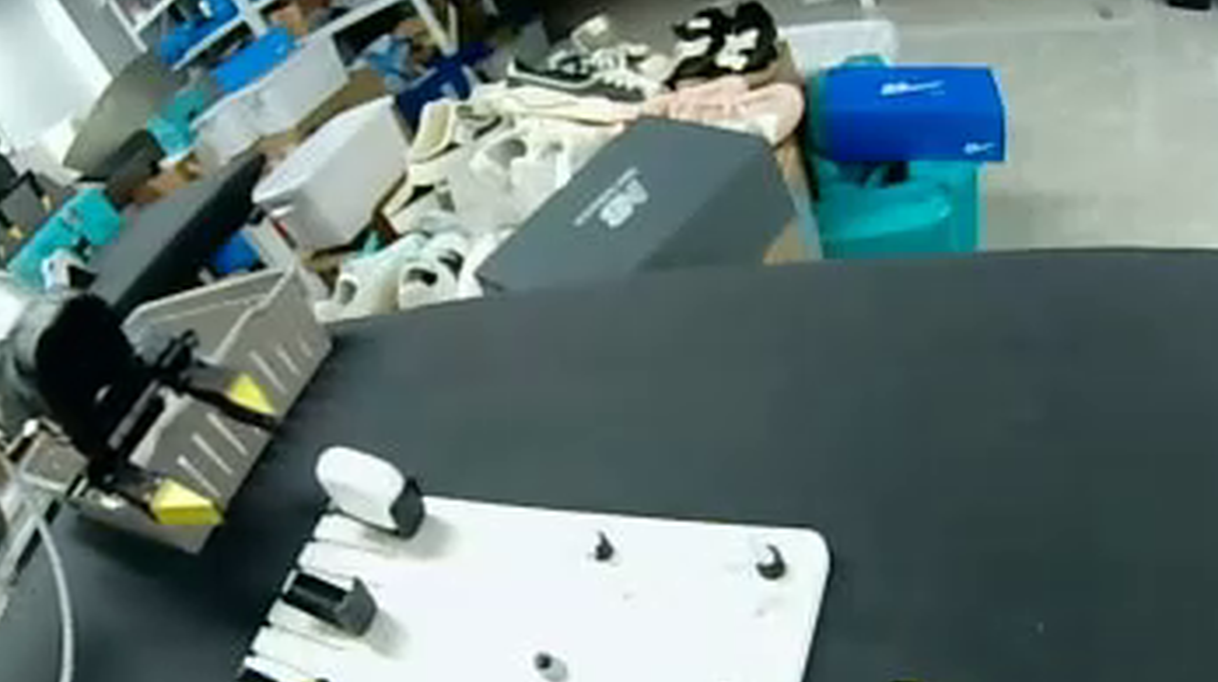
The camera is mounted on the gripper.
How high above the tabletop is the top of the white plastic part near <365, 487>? It reaches 2.3 inches.
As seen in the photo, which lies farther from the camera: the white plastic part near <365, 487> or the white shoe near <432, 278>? The white shoe is the more distant one.
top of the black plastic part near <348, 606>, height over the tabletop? Its top is 1.5 inches up.
